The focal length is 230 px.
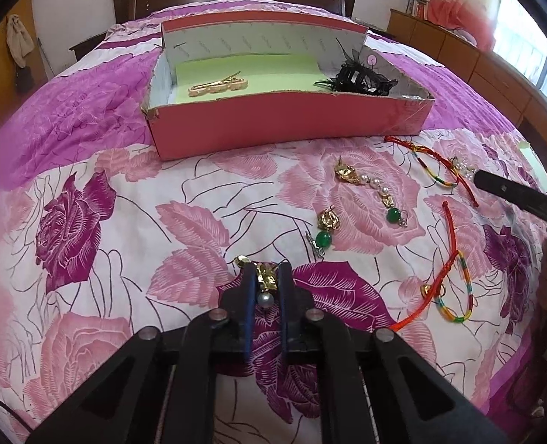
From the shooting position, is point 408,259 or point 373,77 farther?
point 373,77

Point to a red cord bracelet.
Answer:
(450,276)

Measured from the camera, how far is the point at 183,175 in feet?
0.463

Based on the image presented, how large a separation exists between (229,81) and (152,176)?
14.6cm

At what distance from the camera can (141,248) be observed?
0.108 metres

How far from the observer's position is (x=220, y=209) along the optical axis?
0.130m

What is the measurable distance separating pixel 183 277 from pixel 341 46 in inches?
13.18

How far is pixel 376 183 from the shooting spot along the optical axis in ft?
0.519

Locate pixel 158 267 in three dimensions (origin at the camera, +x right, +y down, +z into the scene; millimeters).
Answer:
(-59, 24, 104)

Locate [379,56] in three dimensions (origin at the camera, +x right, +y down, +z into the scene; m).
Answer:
(0.149, -0.226, 0.225)

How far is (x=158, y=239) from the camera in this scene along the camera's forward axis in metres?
0.112

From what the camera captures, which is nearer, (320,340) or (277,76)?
(320,340)

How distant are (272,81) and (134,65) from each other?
241 millimetres

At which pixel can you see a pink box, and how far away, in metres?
(288, 124), 0.152 metres

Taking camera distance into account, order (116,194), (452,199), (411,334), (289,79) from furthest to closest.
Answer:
(289,79), (452,199), (116,194), (411,334)

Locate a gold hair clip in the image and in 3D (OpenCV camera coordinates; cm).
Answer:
[218, 86], at (-5.7, -14.4, 20.4)

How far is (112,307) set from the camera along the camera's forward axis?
8.7 centimetres

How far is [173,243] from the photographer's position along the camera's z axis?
0.368 ft

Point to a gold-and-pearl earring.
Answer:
(266, 281)

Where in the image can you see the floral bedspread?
[122, 239]

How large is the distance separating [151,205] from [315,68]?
0.919 ft

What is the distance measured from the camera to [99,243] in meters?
0.104
